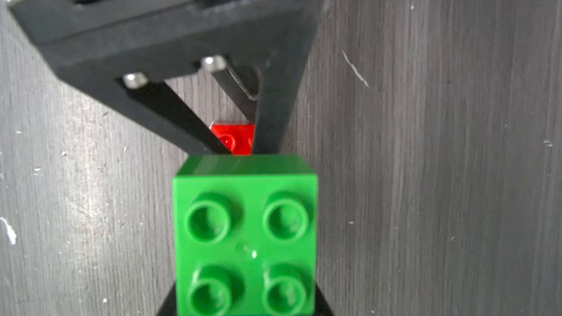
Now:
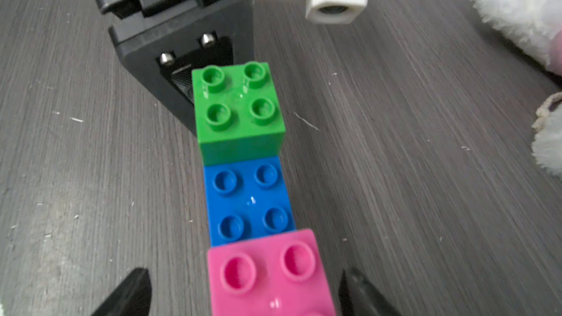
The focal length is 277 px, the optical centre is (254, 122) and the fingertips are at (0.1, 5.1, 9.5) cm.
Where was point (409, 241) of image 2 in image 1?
[417, 235]
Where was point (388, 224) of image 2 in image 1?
[404, 215]
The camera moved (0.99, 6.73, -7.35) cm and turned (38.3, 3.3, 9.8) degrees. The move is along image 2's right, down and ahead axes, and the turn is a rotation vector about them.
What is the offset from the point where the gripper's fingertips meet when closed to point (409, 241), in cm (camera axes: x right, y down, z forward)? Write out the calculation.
In image 1: (417, 235)
Lens distortion: small
Corrected for the turn = (417, 235) rotated by (-38.3, -3.3, -9.8) degrees = (557, 518)
Disparity in y = 518 - 241 = 277 px
Pixels from centre = 518 - 122 = 396 px
Depth = (focal length * move down - pixels from centre * move ahead) / disparity = (277 * 6.73 - 396 * (-7.35)) / 277 = (1864.21 - (-2910.6)) / 277 = 4774.81 / 277 = 17.2 cm
Right of the camera ≈ 9.7 cm
Down from the camera ≈ 6.9 cm
From the fingertips = (right, down, depth) - fingertips = (9.7, 6.9, 17.2) - (0.1, 5.1, 9.5) = (9.6, 1.8, 7.7) cm
Between the fingers? no
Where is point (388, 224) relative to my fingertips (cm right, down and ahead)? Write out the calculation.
In image 1: (404, 215)
Lens distortion: small
Corrected for the turn = (404, 215) rotated by (-38.3, -3.3, -9.8) degrees = (512, 472)
Disparity in y = 472 - 224 = 248 px
Pixels from centre = 472 - 122 = 350 px
Depth = (focal length * move down - pixels from centre * move ahead) / disparity = (277 * 6.73 - 350 * (-7.35)) / 248 = (1864.21 - (-2572.5)) / 248 = 4436.71 / 248 = 17.9 cm
Right of the camera ≈ 8.7 cm
Down from the camera ≈ 6.1 cm
From the fingertips = (right, down, depth) - fingertips = (8.7, 6.1, 17.9) - (0.1, 5.1, 9.5) = (8.6, 1.0, 8.4) cm
Between the fingers? no
